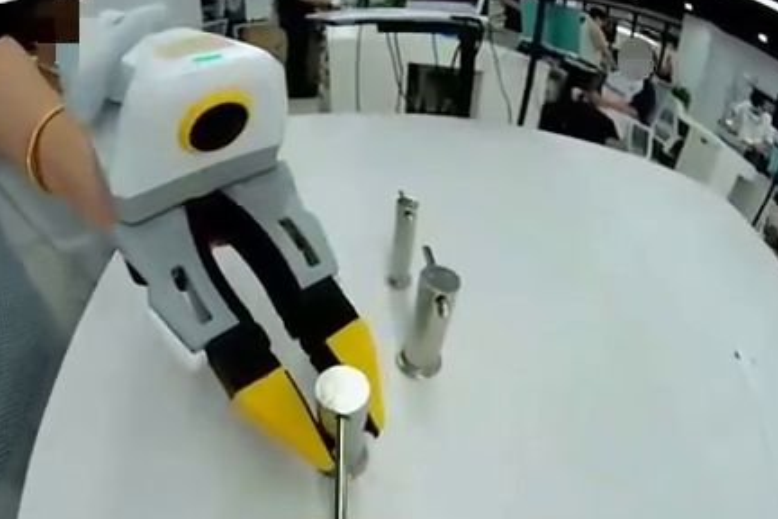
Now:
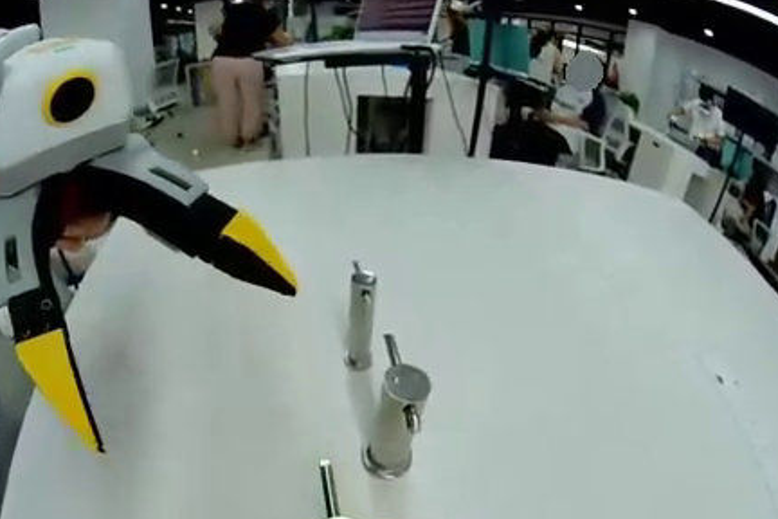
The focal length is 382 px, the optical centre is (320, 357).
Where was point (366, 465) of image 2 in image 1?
[400, 366]
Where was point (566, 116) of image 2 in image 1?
[615, 101]
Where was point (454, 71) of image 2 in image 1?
[505, 45]
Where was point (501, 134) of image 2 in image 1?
[550, 112]
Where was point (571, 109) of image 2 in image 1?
[621, 95]
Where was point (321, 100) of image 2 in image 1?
[372, 62]
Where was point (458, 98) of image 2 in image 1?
[506, 71]
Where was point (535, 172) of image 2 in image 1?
[576, 145]
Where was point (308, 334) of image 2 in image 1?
[354, 258]
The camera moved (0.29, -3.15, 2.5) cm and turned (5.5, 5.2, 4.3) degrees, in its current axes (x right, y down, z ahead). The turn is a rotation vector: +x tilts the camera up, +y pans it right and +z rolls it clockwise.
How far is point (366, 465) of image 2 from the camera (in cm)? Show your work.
Match in image 1: (400, 366)
Lens distortion: small
With the camera's turn undone = (400, 366) rotated by (-5.5, -5.2, -4.3) degrees = (367, 398)
Parallax in y = 398 - 465 = -67 px
Pixels from centre = 398 - 357 = 41 px
Depth = (focal length * move down - pixels from centre * move ahead) / parallax = (382 * (-3.15) - 41 * 2.5) / (-67) = (-1203.3 - 102.5) / (-67) = -1305.8 / (-67) = 19.5 cm
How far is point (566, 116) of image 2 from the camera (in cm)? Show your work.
Match in image 1: (615, 101)
Lens distortion: too large to triangulate
Depth ~ 163.0 cm
